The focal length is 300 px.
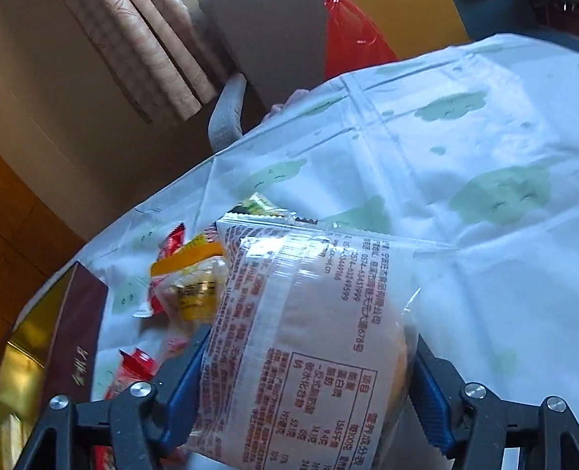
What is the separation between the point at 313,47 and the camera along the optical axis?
31.93 inches

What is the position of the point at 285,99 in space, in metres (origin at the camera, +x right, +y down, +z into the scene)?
(-0.017, -0.435, 0.907)

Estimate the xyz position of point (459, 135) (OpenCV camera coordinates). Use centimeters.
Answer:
(12.7, -7.7, 19.5)

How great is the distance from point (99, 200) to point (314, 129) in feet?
5.29

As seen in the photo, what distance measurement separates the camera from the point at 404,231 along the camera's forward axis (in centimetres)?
16.3

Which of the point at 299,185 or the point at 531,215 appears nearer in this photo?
the point at 531,215

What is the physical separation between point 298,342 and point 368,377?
0.02m

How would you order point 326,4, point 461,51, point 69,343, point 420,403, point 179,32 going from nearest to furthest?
1. point 420,403
2. point 69,343
3. point 461,51
4. point 326,4
5. point 179,32

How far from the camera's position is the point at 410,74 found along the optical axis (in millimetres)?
299

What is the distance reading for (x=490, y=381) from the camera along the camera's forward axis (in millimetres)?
91

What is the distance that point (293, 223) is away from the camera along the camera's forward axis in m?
0.12

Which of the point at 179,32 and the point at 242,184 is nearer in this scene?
the point at 242,184

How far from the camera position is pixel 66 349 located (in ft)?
0.69

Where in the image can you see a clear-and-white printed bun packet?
[305, 338]

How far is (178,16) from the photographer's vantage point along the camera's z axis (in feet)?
2.60

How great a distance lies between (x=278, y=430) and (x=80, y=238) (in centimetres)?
207.9

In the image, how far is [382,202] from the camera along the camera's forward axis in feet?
0.61

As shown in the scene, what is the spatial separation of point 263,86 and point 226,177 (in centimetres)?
69.1
